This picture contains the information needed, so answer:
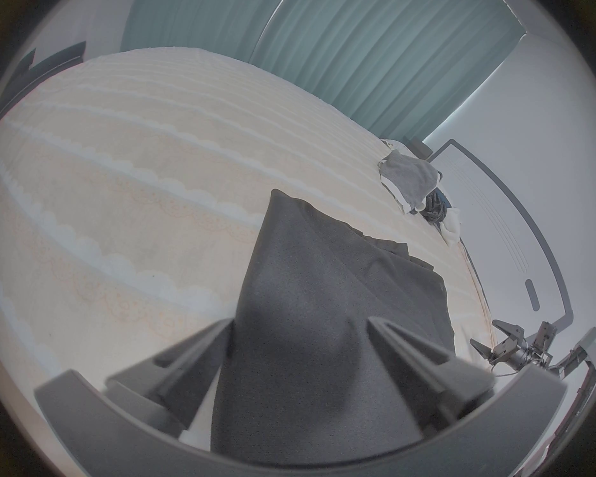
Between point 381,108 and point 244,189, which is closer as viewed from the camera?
point 244,189

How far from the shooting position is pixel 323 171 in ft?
0.818

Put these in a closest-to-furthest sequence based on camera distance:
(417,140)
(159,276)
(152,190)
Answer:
(159,276), (152,190), (417,140)

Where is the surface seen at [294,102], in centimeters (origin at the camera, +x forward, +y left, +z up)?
(45.6, 1.2, 45.1)

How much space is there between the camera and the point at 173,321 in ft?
0.239

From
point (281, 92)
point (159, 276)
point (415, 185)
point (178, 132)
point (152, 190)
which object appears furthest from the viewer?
point (281, 92)

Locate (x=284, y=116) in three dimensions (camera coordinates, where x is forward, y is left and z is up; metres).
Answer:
(0.319, 0.030, 0.271)

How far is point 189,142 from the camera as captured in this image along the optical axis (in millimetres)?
146

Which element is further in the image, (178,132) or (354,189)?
(354,189)

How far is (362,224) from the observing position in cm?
22.5

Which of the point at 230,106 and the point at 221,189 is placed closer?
the point at 221,189

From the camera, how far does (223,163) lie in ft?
0.508

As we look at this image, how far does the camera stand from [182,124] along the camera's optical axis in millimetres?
154

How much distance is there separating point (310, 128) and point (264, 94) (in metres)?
0.183

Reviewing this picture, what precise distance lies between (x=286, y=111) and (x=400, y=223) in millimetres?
372

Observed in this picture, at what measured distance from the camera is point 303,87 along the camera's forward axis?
1086 millimetres

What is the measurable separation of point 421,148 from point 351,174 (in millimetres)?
1523

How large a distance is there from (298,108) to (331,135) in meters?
0.143

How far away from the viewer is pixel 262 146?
207 mm

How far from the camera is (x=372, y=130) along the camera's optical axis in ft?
4.322

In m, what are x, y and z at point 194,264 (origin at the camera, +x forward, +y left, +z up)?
(0.096, 0.067, -0.017)

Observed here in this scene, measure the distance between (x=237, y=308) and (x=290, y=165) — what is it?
0.184m

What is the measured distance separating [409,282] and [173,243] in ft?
0.846
